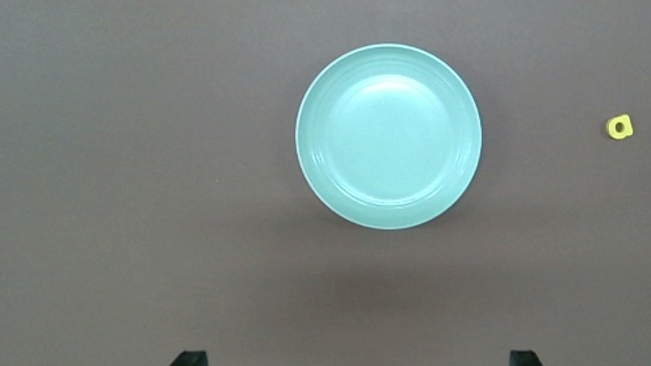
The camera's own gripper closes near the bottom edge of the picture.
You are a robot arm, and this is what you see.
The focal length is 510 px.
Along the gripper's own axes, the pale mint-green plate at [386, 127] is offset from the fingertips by 3mm to the right, 73mm up and 398mm forward.
